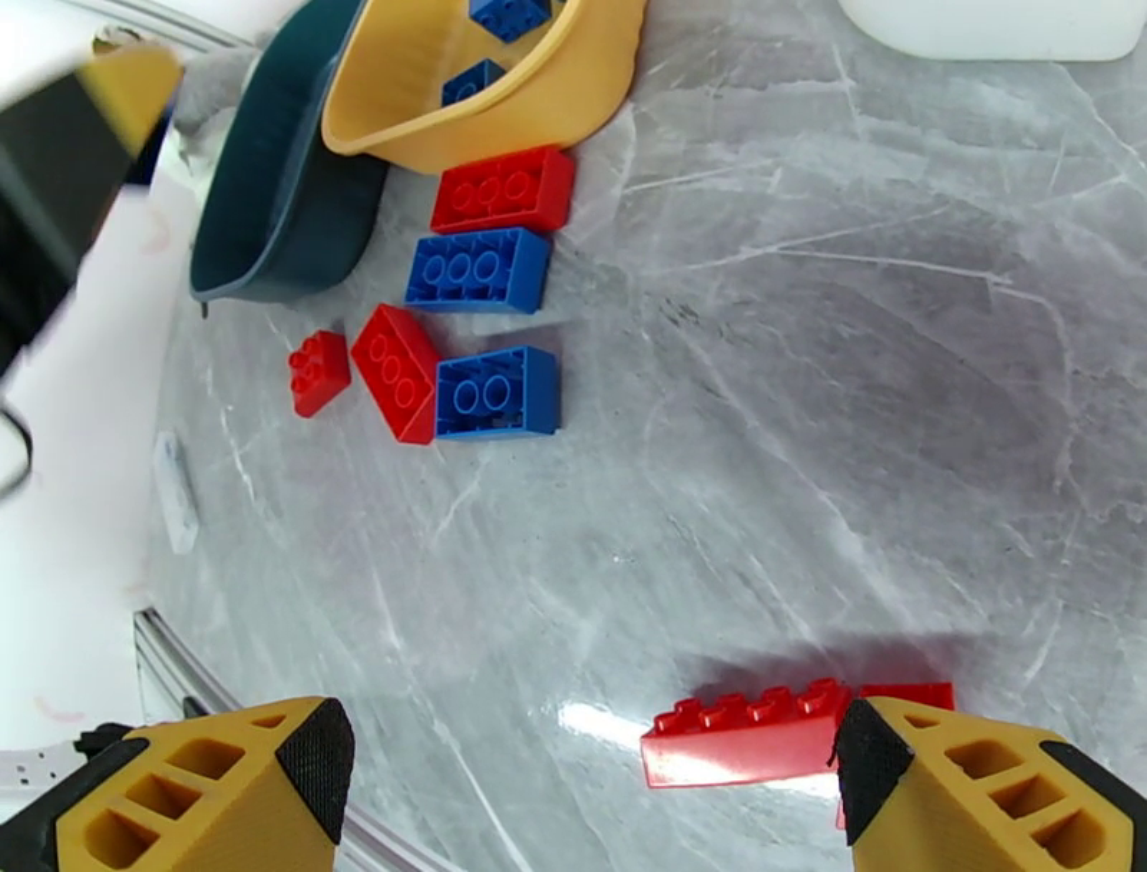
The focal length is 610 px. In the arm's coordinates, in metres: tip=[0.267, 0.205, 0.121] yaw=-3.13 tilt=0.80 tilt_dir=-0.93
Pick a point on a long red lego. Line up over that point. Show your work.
Long red lego: at (746, 733)
Where the gripper would land: (778, 628)
Offset right in the picture: about 0.000 m
Offset up in the picture: about -0.027 m
Picture right, in the arm's axes = (cos(yaw), sin(yaw)) = (cos(-3.13), sin(-3.13)) = (-1.000, -0.012)
Picture up, in the arm's axes = (-sin(yaw), cos(yaw)) = (0.012, -1.000)
Move = offset right * picture right + offset up * picture up = 0.000 * (-1.000, -0.012) + (-0.027) * (0.012, -1.000) = (0.000, 0.027) m
Goal = tip + move = (0.267, 0.205) + (0.000, 0.027) = (0.267, 0.232) m
Length of the move = sqrt(0.000^2 + 0.027^2) = 0.027 m
Lined up before moving (within 0.02 m)? 0.027 >= 0.02, so no
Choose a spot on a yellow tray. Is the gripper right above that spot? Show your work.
Yellow tray: at (574, 81)
Where the gripper would land: (778, 628)
Offset right in the picture: about -0.050 m
Offset up in the picture: about 0.201 m
Picture right, in the arm's axes = (cos(yaw), sin(yaw)) = (cos(-3.13), sin(-3.13)) = (-1.000, -0.012)
Picture up, in the arm's axes = (-sin(yaw), cos(yaw)) = (0.012, -1.000)
Move = offset right * picture right + offset up * picture up = -0.050 * (-1.000, -0.012) + 0.201 * (0.012, -1.000) = (0.052, -0.200) m
Goal = tip + move = (0.267, 0.205) + (0.052, -0.200) = (0.319, 0.005) m
Length of the move = sqrt(0.052^2 + (-0.200)^2) = 0.207 m
Lined up (within 0.02 m)? 0.207 >= 0.02, so no
